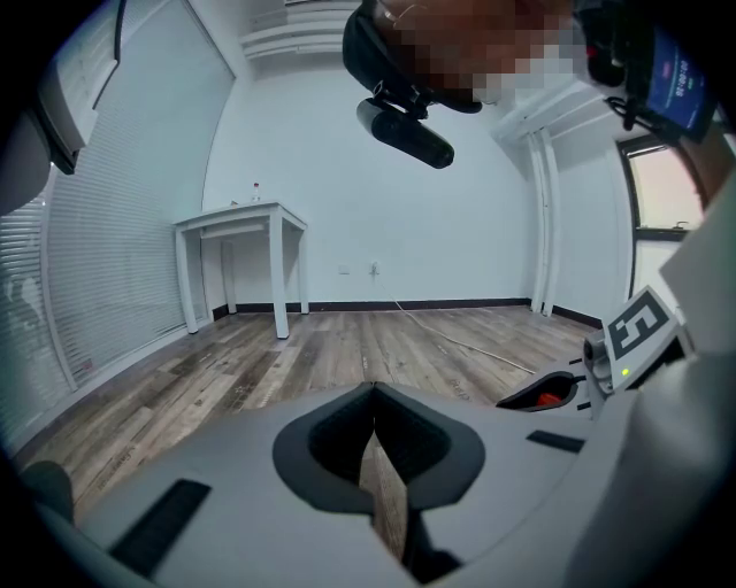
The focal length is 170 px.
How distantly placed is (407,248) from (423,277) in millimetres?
301

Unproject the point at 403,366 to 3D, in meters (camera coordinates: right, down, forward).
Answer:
(0.132, 0.302, 0.682)

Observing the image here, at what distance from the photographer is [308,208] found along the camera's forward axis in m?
1.30

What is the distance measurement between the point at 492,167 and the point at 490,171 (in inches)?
3.19

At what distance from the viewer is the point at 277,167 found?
117.2cm

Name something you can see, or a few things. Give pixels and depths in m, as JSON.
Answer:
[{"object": "white table", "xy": [244, 218], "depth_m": 0.779}]

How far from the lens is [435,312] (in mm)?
1471

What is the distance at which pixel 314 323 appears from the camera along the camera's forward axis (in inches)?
47.09

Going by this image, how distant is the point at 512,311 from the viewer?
1456 millimetres

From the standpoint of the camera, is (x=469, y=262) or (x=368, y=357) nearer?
(x=368, y=357)

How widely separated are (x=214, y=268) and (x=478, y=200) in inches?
99.29

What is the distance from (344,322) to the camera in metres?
1.23

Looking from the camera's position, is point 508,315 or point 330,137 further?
point 508,315

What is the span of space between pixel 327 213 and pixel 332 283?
23.22 inches

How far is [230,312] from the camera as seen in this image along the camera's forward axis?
4.456 feet

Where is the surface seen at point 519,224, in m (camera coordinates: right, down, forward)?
(1.693, -0.802, 1.548)

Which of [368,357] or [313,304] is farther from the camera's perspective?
[313,304]

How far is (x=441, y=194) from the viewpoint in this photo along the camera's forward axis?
4.595 feet
